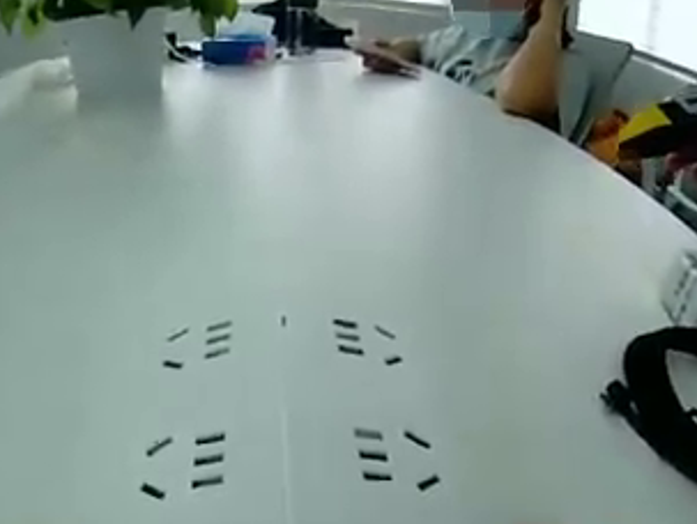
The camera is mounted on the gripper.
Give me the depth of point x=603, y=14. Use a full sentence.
Point x=603, y=14 has a depth from the camera of 80.9 inches.

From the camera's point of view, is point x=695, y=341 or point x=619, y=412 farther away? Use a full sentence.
When point x=619, y=412 and point x=695, y=341 are compared by camera distance, the farther is point x=695, y=341.

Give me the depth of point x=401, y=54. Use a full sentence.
Point x=401, y=54 sits 41.1 inches from the camera.

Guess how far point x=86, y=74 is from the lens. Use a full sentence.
The distance between the camera and point x=86, y=74 comes out to 22.1 inches.

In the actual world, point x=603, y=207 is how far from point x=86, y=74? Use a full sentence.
The estimated distance from point x=86, y=74 to point x=603, y=207 is 25.0 inches.

